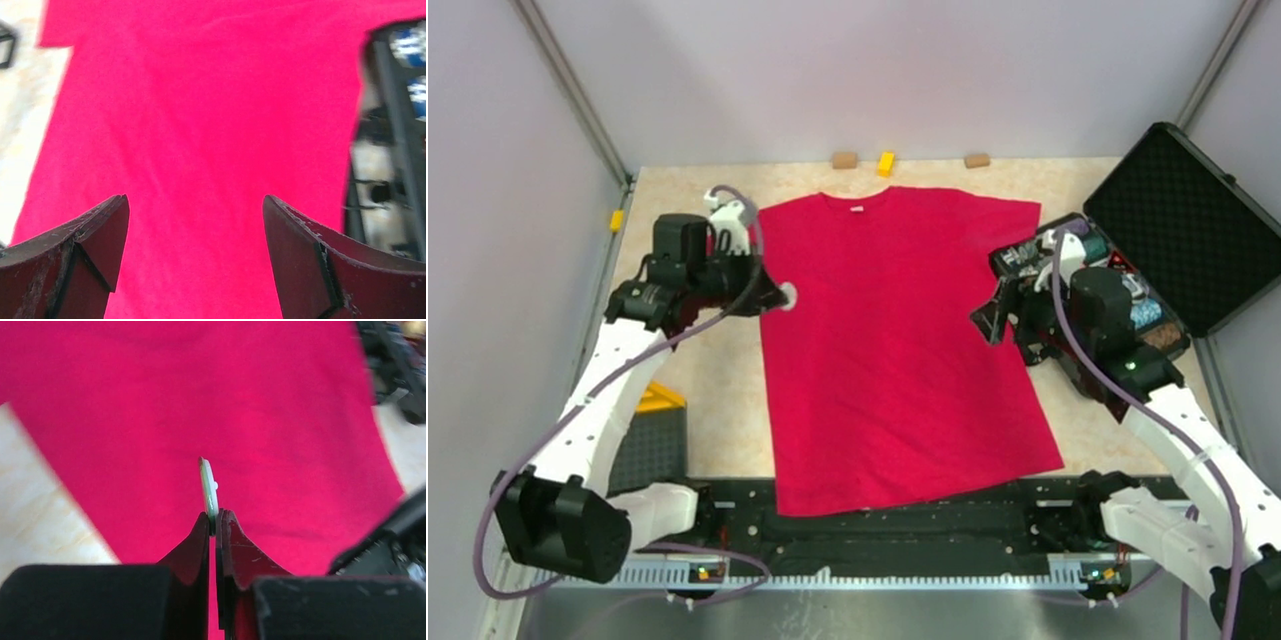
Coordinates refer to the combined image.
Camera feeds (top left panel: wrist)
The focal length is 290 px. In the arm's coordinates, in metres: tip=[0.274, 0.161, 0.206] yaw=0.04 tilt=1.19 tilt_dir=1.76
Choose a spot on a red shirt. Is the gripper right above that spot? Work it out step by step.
Red shirt: at (198, 153)
Where the gripper would land: (256, 227)
Error right in the image ≈ -0.067 m
Error up in the image ≈ 0.093 m
Image right, in the arm's axes = (cos(yaw), sin(yaw)) = (cos(0.04), sin(0.04)) = (0.999, 0.040)
Image up, in the arm's axes = (-sin(yaw), cos(yaw)) = (-0.040, 0.999)
Move = error right × image right + error up × image up = -0.067 × (0.999, 0.040) + 0.093 × (-0.040, 0.999) = (-0.071, 0.090) m
Goal = tip + move = (0.274, 0.161) + (-0.071, 0.090) = (0.203, 0.251) m
Distance to move = √((-0.071)² + 0.090²) = 0.115 m
Lined up (within 0.02 m)? 0.115 ≥ 0.02, so no
